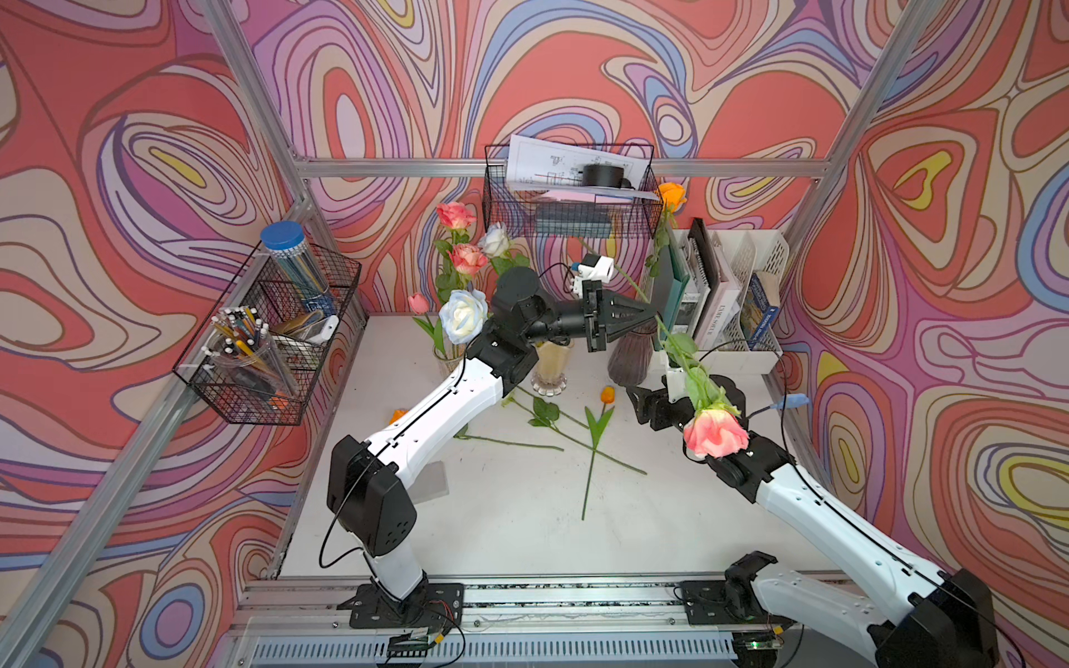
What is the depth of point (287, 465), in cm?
90.7
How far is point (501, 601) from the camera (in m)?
0.764
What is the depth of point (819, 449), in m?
0.981
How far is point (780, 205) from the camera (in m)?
1.007
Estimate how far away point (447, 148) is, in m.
0.907
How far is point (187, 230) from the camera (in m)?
0.648
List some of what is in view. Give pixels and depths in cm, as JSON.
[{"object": "orange rose tall stem", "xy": [673, 197], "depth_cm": 87.6}, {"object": "blue treehouse book", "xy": [758, 315], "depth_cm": 102.7}, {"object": "cup of pencils", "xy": [241, 345], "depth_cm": 58.4}, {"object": "white papers in basket", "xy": [533, 165], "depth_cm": 87.7}, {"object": "blue lid pencil jar", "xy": [285, 240], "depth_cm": 71.5}, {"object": "black tape roll", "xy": [609, 176], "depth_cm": 83.7}]
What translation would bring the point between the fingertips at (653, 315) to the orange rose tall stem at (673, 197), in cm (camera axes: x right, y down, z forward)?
12.4, -27.9, 29.1
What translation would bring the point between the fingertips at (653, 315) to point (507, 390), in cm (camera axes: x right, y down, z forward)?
-20.9, 10.7, -1.3
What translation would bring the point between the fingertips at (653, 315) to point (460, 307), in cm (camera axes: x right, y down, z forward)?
-28.3, -1.6, 3.4
